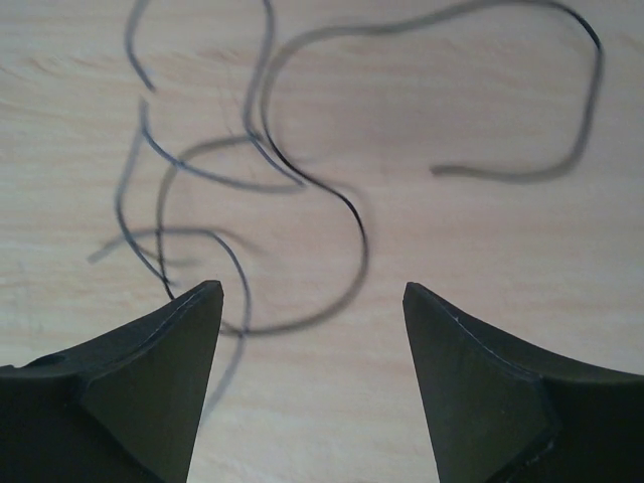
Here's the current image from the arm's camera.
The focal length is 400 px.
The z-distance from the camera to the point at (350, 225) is 25.7 cm.
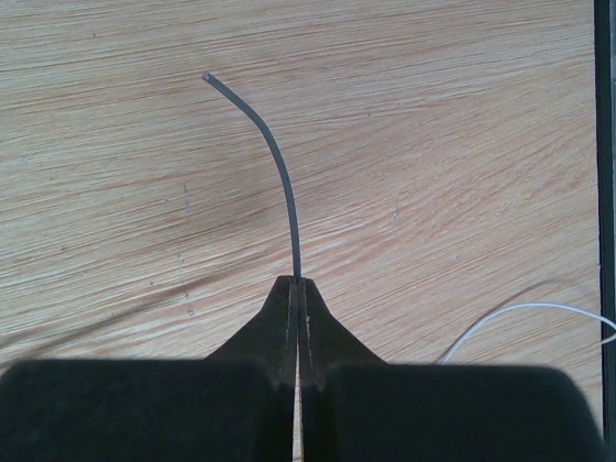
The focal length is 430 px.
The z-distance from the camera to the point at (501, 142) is 20.1 cm.
